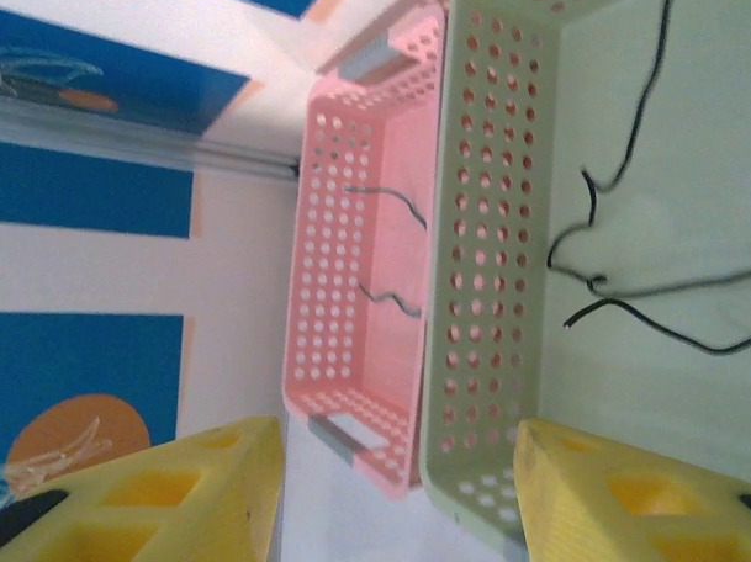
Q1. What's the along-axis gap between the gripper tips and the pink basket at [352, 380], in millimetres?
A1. 304

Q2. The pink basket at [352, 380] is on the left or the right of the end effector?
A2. left

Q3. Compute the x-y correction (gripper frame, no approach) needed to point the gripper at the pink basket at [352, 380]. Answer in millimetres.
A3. left 44, down 240

